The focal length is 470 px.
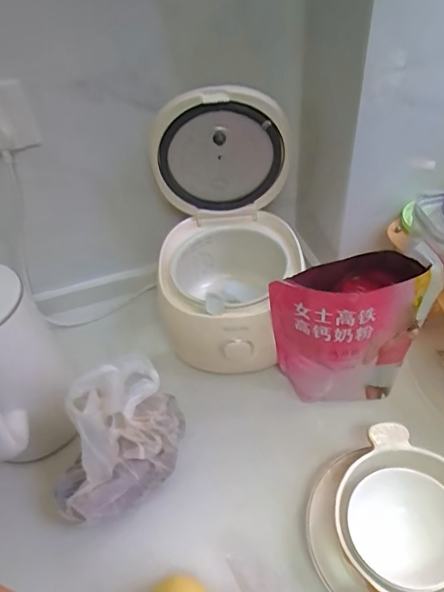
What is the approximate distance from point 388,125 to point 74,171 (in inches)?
18.08

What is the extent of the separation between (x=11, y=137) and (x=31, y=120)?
4.4 cm

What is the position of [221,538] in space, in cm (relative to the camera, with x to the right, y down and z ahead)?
(0.0, 29.7, 57.8)

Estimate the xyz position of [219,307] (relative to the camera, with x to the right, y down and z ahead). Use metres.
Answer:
(-0.003, 0.016, 0.624)

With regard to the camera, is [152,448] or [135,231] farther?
[135,231]

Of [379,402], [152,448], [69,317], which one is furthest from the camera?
[69,317]

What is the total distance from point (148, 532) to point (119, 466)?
0.332ft

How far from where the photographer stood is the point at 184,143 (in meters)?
0.662

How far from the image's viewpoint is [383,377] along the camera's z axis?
0.660 metres

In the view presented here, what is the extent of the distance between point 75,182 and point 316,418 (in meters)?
0.498

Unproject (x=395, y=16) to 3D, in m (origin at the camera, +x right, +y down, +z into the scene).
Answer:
(0.201, -0.322, 0.544)

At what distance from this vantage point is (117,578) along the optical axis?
0.561 metres

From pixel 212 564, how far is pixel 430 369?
1.344 feet

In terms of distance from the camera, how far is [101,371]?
51.4 centimetres

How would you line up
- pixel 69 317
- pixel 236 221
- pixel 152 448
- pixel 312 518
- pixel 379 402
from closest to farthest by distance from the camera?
pixel 312 518 → pixel 152 448 → pixel 379 402 → pixel 236 221 → pixel 69 317

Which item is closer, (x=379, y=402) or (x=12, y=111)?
(x=12, y=111)

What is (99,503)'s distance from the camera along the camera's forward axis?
1.779 feet

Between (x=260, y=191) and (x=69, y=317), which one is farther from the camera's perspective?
(x=69, y=317)

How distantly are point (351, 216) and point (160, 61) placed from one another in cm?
38.0

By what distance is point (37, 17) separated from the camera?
0.443 metres

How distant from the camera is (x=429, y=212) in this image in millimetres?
604

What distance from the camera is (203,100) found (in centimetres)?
60.8

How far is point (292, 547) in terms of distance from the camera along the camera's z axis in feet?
1.833
